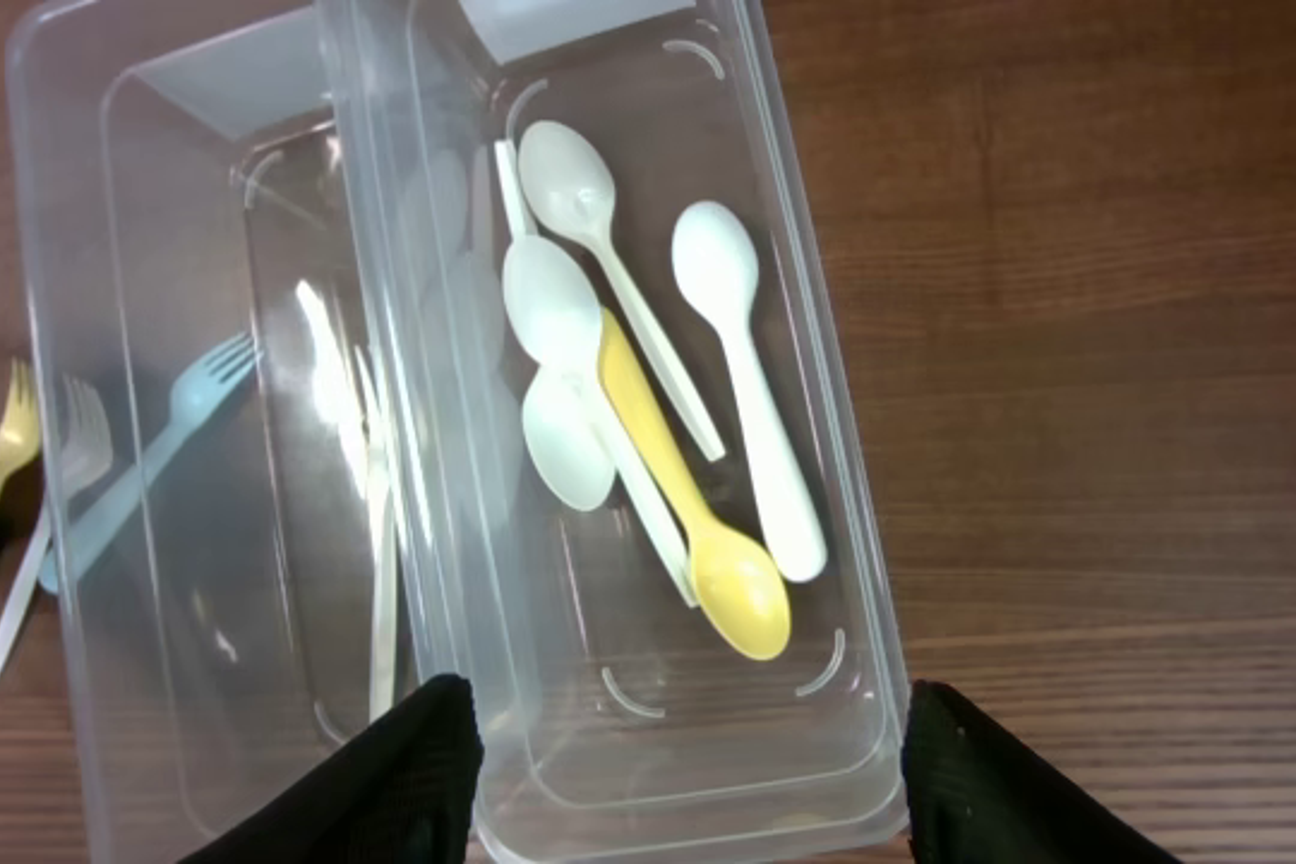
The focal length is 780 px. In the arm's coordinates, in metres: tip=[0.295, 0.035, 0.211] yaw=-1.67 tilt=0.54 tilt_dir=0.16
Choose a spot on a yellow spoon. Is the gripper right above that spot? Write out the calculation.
Yellow spoon: at (735, 579)
Where the gripper would land: (773, 567)
Gap right in the image ~ -0.014 m
Gap up in the image ~ -0.004 m
Image right, in the arm's axes = (cos(yaw), sin(yaw)) = (cos(-1.67), sin(-1.67)) = (-0.099, -0.995)
Image up, in the arm's axes = (-sin(yaw), cos(yaw)) = (0.995, -0.099)
Move = gap right * image right + gap up * image up = -0.014 * (-0.099, -0.995) + (-0.004) * (0.995, -0.099) = (-0.003, 0.014) m
Goal = tip + move = (0.295, 0.035) + (-0.003, 0.014) = (0.292, 0.049) m
Length of the move = sqrt((-0.003)**2 + 0.014**2) = 0.014 m
Lined up (within 0.02 m)? 0.014 < 0.02, so yes
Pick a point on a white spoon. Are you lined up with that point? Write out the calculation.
White spoon: at (714, 250)
Where the gripper would land: (773, 567)
Gap right in the image ~ -0.022 m
Gap up in the image ~ 0.124 m
Image right, in the arm's axes = (cos(yaw), sin(yaw)) = (cos(-1.67), sin(-1.67)) = (-0.099, -0.995)
Image up, in the arm's axes = (-sin(yaw), cos(yaw)) = (0.995, -0.099)
Move = gap right * image right + gap up * image up = -0.022 * (-0.099, -0.995) + 0.124 * (0.995, -0.099) = (0.126, 0.010) m
Goal = tip + move = (0.295, 0.035) + (0.126, 0.010) = (0.421, 0.045) m
Length of the move = sqrt(0.126**2 + 0.010**2) = 0.126 m
Lined up (within 0.02 m)? 0.126 >= 0.02, so no
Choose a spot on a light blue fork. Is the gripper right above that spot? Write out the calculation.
Light blue fork: at (207, 382)
Where the gripper would land: (773, 567)
Gap right in the image ~ -0.267 m
Gap up in the image ~ 0.080 m
Image right, in the arm's axes = (cos(yaw), sin(yaw)) = (cos(-1.67), sin(-1.67)) = (-0.099, -0.995)
Image up, in the arm's axes = (-sin(yaw), cos(yaw)) = (0.995, -0.099)
Move = gap right * image right + gap up * image up = -0.267 * (-0.099, -0.995) + 0.080 * (0.995, -0.099) = (0.106, 0.258) m
Goal = tip + move = (0.295, 0.035) + (0.106, 0.258) = (0.401, 0.293) m
Length of the move = sqrt(0.106**2 + 0.258**2) = 0.279 m
Lined up (within 0.02 m)? 0.279 >= 0.02, so no
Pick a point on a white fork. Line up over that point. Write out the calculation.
White fork: at (85, 459)
Where the gripper would land: (773, 567)
Gap right in the image ~ -0.334 m
Gap up in the image ~ 0.044 m
Image right, in the arm's axes = (cos(yaw), sin(yaw)) = (cos(-1.67), sin(-1.67)) = (-0.099, -0.995)
Image up, in the arm's axes = (-sin(yaw), cos(yaw)) = (0.995, -0.099)
Move = gap right * image right + gap up * image up = -0.334 * (-0.099, -0.995) + 0.044 * (0.995, -0.099) = (0.077, 0.328) m
Goal = tip + move = (0.295, 0.035) + (0.077, 0.328) = (0.372, 0.363) m
Length of the move = sqrt(0.077**2 + 0.328**2) = 0.337 m
Already lined up (within 0.02 m)? 0.337 >= 0.02, so no
